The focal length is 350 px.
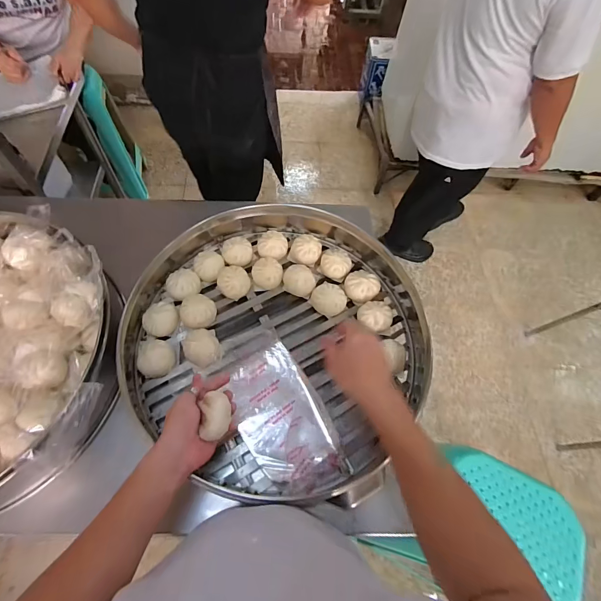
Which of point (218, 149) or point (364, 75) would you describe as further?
point (364, 75)

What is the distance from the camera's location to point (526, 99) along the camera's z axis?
1.096m

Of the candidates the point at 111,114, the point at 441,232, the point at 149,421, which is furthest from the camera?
the point at 441,232

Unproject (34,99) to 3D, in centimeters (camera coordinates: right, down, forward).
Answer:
(-85.4, -64.7, 105.1)

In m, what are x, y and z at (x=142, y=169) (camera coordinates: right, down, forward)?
(-0.978, -0.811, 2.083)

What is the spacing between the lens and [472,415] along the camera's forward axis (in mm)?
1643

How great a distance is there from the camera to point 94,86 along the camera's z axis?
1.515 m

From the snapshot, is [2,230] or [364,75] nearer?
[2,230]

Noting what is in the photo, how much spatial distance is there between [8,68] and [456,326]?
2.051 metres

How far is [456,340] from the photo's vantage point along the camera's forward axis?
71.41 inches

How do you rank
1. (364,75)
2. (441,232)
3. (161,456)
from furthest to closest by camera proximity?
1. (364,75)
2. (441,232)
3. (161,456)

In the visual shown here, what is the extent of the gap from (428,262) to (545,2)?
1.334 metres

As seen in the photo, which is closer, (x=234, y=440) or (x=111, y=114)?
(x=234, y=440)

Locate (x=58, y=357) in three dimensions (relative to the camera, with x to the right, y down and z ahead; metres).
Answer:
(-0.399, 0.092, 0.564)

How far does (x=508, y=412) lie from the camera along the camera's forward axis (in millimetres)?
1674

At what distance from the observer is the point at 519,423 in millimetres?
1664

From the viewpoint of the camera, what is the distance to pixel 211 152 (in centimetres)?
104.4

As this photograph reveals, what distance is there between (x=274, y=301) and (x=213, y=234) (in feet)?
0.721

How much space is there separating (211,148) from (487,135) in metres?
0.898

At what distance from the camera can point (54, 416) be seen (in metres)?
0.526

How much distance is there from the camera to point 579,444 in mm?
1639

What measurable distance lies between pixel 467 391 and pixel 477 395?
0.139ft

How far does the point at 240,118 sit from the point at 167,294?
62.5 centimetres
